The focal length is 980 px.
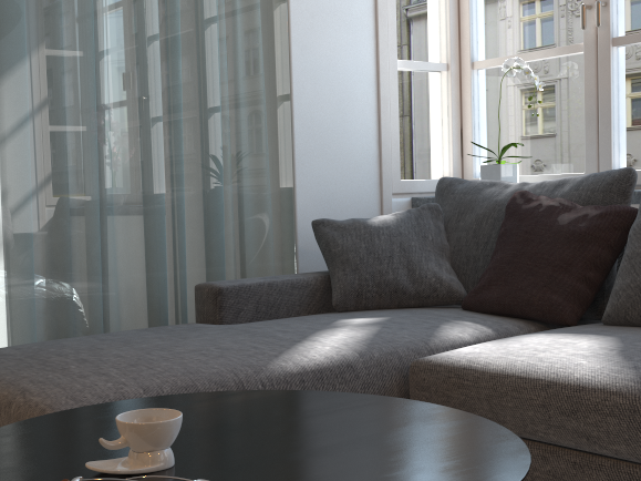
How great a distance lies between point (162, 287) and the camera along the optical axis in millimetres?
3420

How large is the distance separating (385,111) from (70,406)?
238 centimetres

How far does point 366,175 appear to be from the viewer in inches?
159

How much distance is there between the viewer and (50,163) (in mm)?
3143

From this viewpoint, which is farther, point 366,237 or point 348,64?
point 348,64

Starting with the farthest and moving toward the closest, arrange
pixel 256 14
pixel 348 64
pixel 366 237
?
pixel 348 64
pixel 256 14
pixel 366 237

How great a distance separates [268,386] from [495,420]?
54cm

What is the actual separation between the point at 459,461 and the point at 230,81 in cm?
250

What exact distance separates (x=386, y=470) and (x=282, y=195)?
2537 millimetres

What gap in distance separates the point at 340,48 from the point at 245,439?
8.87 feet

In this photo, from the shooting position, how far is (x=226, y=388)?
2226mm

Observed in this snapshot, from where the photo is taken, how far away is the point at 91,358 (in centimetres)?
245

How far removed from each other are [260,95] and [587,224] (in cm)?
133

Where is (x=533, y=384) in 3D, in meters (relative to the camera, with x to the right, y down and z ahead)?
(0.48, 0.33, 2.25)

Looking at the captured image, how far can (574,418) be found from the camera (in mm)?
2154

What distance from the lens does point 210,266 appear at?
140 inches

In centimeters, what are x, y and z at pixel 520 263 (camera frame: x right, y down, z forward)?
(62, 7, 308)

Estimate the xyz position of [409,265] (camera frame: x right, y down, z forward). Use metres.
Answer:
(0.30, 0.09, 3.35)

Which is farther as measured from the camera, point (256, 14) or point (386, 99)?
point (386, 99)

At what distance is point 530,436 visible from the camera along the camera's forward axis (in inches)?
89.0

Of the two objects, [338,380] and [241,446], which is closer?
[241,446]

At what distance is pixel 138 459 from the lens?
51.1 inches

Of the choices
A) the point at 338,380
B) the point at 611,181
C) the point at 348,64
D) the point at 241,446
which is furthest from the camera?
the point at 348,64
